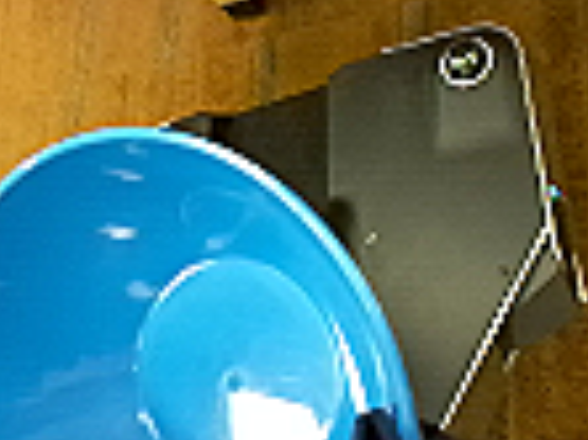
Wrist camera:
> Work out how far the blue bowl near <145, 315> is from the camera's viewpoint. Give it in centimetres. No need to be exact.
Roughly 20 centimetres from the viewpoint.
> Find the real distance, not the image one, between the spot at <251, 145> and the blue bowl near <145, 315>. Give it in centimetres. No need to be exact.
About 50 centimetres.
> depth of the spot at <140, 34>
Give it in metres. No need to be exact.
That's 1.22 metres.
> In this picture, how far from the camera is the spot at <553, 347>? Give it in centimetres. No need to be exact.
Roughly 66 centimetres.
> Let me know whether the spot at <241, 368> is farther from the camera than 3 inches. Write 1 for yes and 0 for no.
1
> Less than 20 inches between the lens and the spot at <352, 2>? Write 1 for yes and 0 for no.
0
